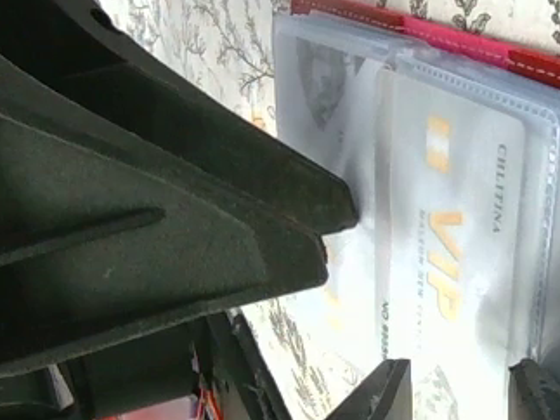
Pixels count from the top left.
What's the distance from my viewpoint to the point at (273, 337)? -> 33.2 cm or so.
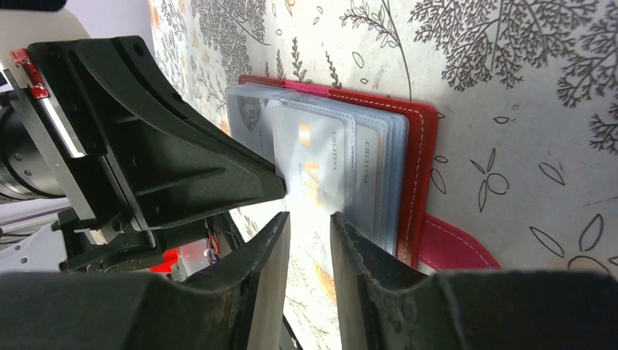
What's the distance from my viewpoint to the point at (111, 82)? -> 14.6 cm or so.
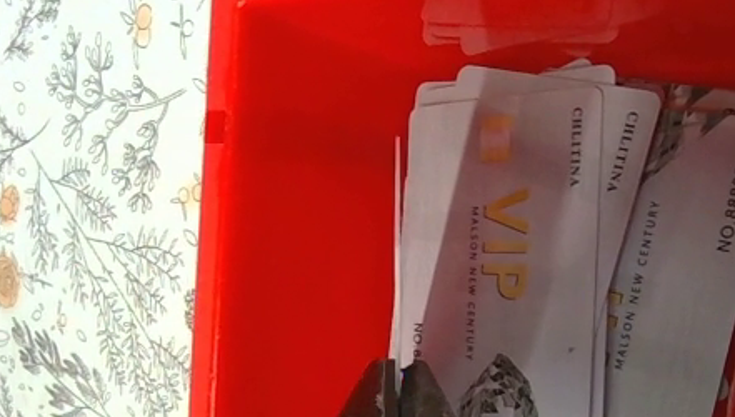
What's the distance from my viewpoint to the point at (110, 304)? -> 31.5 cm or so.
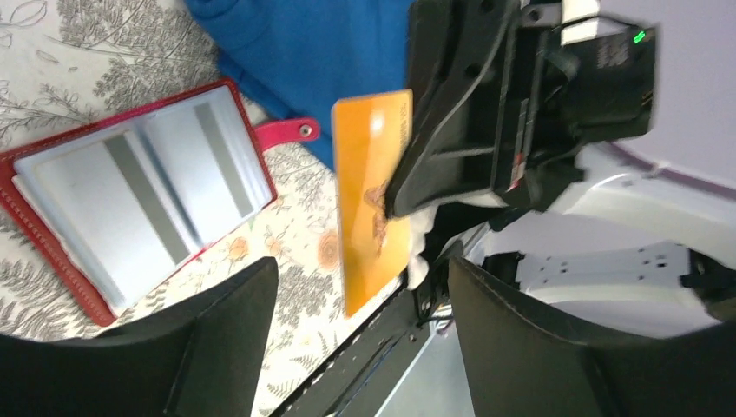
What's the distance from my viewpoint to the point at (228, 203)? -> 27.2 cm or so.
